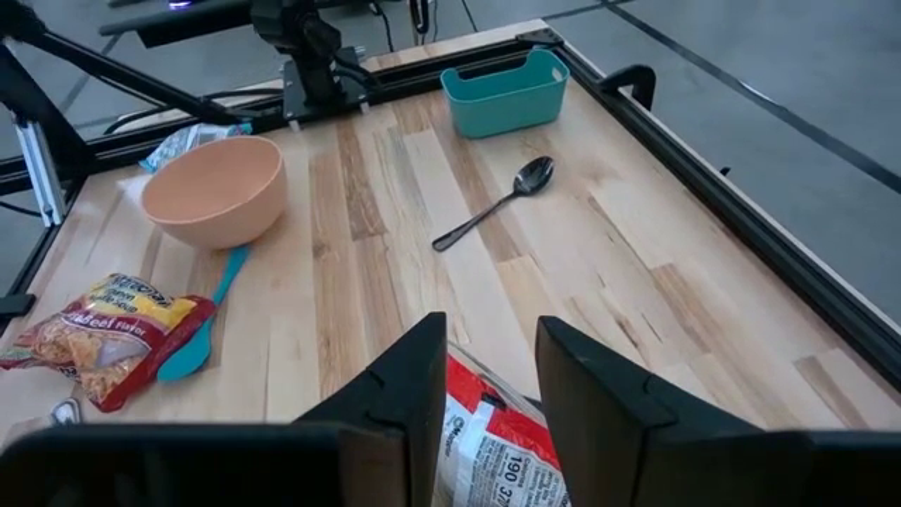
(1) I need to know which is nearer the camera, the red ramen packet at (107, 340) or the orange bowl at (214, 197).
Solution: red ramen packet
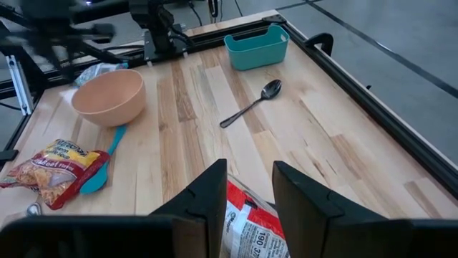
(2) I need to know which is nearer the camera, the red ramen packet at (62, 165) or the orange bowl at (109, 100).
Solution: red ramen packet
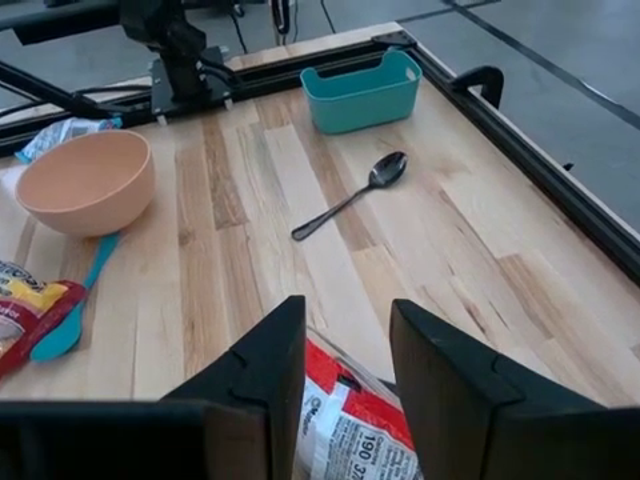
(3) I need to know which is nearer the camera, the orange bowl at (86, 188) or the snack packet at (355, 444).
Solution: snack packet
